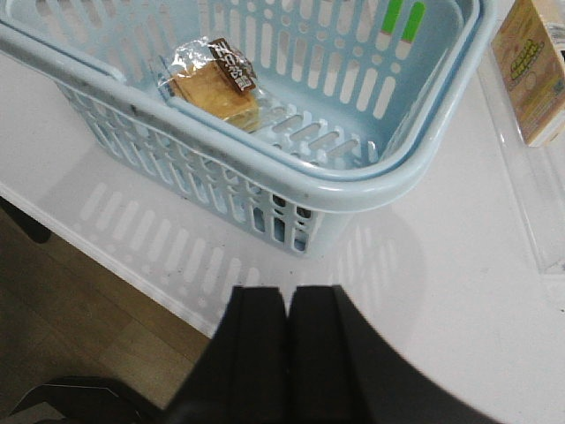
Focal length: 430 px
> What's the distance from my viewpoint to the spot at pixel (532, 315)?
Somewhere near 15.1 in.
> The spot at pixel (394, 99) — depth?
Somewhere near 16.2 in.
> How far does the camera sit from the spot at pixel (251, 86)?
The camera is 16.3 in from the spot at pixel (251, 86).
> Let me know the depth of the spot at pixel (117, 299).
Roughly 46.2 in.
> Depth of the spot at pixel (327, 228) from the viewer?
Looks like 12.3 in.
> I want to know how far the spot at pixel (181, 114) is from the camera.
About 9.4 in.
